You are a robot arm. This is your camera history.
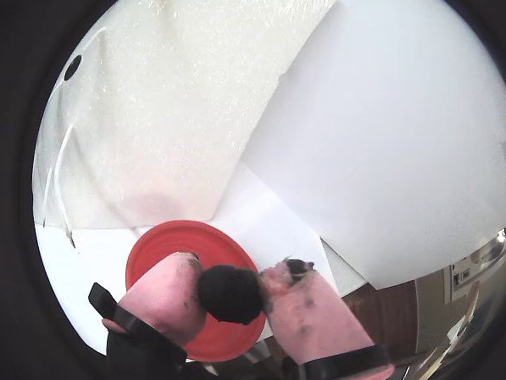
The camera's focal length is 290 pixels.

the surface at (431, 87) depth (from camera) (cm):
15
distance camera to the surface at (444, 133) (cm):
14
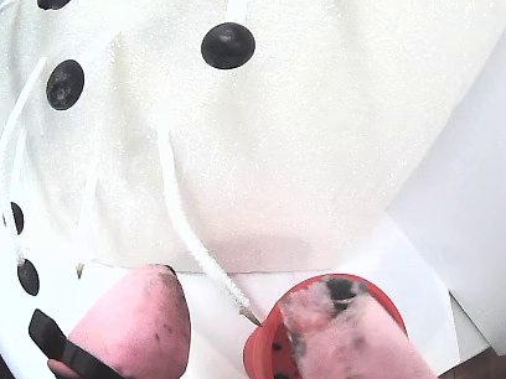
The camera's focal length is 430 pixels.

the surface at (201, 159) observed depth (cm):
15
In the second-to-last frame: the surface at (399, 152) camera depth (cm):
14
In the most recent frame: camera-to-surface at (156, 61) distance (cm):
15
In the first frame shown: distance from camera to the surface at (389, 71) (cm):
15
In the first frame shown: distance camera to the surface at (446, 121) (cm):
15
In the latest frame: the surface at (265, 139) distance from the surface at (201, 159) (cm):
2
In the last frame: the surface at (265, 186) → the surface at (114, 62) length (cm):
7
